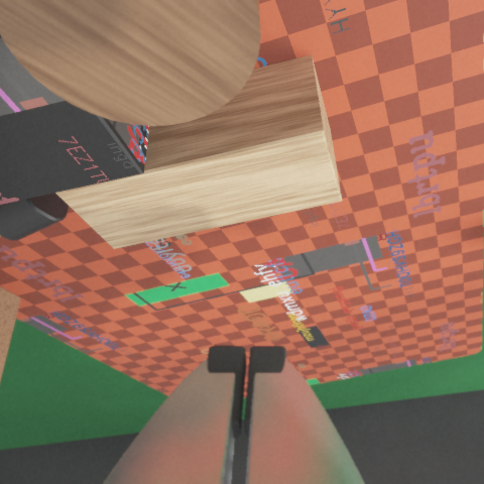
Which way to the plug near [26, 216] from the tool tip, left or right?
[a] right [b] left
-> b
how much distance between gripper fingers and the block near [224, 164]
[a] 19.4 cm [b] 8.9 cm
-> b
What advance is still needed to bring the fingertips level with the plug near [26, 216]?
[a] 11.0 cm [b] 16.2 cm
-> a
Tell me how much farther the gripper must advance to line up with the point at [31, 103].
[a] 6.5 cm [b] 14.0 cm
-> a
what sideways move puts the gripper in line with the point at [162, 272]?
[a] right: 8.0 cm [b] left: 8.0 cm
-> b
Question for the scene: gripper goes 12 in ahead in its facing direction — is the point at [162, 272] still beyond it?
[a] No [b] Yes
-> a
